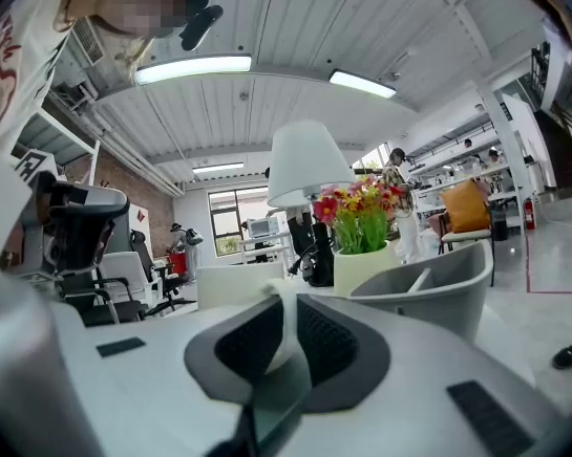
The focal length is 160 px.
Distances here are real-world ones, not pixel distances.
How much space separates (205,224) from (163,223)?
1309mm

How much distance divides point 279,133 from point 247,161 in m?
4.28

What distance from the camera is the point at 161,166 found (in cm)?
308.6

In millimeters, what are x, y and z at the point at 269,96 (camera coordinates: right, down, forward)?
(-278, -2096, 2046)

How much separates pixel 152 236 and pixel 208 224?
6.133ft

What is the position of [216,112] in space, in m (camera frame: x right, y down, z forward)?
(-1.176, -1.924, 2.140)

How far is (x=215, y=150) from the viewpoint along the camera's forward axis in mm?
3130

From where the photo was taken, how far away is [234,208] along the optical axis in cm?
504.1

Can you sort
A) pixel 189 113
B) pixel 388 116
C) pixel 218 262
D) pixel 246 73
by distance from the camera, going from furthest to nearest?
1. pixel 218 262
2. pixel 388 116
3. pixel 189 113
4. pixel 246 73

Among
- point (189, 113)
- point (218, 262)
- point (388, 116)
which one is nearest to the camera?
point (189, 113)

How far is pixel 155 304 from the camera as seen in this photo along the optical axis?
131.9 centimetres

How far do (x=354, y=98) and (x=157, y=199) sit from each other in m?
5.17

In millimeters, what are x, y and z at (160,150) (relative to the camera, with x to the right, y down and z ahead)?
(-2708, -1625, 2629)

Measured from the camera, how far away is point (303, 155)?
0.899ft

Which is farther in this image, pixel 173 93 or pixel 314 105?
pixel 314 105

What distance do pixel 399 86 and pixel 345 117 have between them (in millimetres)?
1269

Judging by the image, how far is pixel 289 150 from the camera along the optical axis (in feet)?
0.95

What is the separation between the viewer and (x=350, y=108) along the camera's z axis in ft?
8.25

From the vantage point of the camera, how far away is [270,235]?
7.646 ft

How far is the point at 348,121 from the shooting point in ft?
9.69

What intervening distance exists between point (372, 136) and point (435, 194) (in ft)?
8.14

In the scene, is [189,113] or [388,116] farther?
[388,116]

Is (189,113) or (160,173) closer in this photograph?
(189,113)
